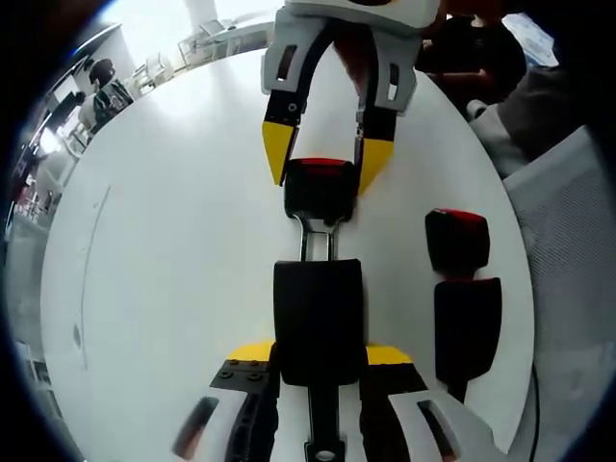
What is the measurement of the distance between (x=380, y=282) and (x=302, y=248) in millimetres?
59

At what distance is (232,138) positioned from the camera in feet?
0.605

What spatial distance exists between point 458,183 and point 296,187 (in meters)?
0.163

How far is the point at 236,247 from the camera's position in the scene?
5.74 inches

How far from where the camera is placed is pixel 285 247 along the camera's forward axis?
5.73 inches

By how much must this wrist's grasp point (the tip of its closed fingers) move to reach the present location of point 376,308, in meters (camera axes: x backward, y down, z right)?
(-0.016, -0.015, 0.038)

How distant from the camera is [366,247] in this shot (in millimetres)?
145

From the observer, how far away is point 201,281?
0.138 meters

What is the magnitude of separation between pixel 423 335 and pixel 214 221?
0.186 meters

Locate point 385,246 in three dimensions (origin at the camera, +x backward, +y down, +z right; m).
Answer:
(-0.145, 0.002, 0.051)

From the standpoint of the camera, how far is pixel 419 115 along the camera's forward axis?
199mm

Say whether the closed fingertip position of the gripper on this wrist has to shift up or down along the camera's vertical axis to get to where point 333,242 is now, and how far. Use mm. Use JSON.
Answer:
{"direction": "up", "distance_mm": 60}

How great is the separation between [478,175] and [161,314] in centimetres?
34.9

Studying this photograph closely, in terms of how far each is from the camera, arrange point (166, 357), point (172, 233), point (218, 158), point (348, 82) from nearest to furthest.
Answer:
point (166, 357), point (172, 233), point (218, 158), point (348, 82)

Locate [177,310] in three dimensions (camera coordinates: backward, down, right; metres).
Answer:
(-0.130, 0.053, -0.112)

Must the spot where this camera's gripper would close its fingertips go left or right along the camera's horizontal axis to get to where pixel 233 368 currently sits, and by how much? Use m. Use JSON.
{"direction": "left", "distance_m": 0.039}

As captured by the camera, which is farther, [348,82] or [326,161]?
[348,82]

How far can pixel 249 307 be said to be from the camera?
132 mm

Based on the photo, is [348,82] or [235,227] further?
[348,82]

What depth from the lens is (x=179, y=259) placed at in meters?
0.143

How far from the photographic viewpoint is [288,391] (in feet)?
0.371

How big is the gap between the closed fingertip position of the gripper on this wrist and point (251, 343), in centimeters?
5.0

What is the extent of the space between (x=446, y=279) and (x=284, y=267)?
0.402ft

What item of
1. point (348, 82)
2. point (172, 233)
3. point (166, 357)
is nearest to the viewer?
point (166, 357)

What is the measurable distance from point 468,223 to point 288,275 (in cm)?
12.7

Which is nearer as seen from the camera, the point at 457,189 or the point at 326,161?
the point at 326,161

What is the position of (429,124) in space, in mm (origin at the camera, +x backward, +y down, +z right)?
(-193, -149, 140)
